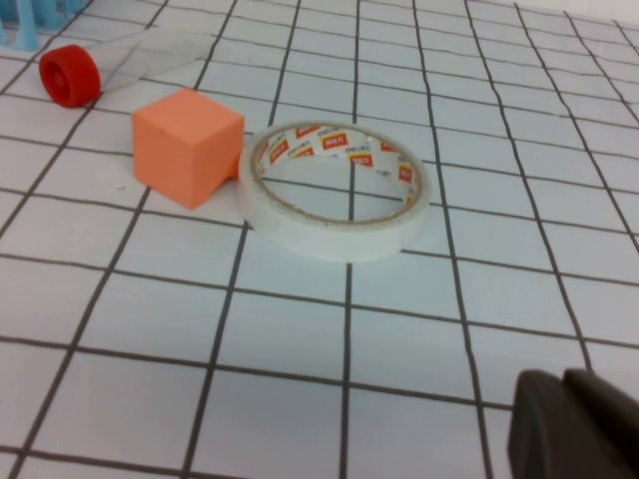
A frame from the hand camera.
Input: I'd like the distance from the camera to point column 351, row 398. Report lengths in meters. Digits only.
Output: 0.212
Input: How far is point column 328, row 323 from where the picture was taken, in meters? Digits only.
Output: 0.236
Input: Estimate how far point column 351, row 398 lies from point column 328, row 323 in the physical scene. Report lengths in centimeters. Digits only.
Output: 3.4
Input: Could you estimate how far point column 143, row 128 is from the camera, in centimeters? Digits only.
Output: 26.2
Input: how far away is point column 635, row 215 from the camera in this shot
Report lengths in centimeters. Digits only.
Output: 32.7
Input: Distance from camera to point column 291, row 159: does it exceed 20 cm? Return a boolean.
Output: true
